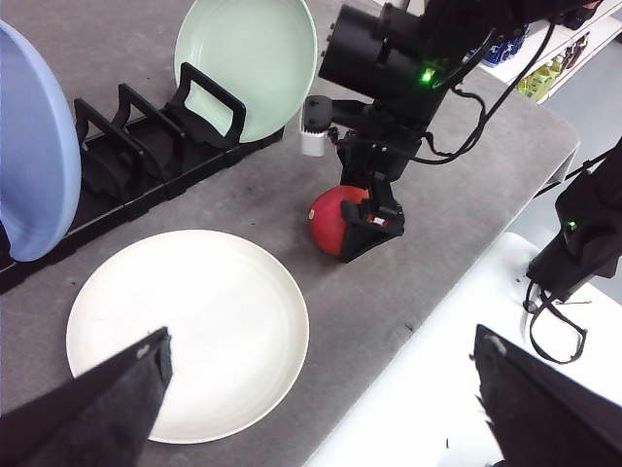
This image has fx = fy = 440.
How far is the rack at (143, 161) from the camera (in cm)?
44.3
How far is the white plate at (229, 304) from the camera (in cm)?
40.0
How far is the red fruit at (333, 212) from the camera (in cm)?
48.6
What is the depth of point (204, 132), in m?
0.555
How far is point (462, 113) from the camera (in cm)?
78.5
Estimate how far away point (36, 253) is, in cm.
38.0
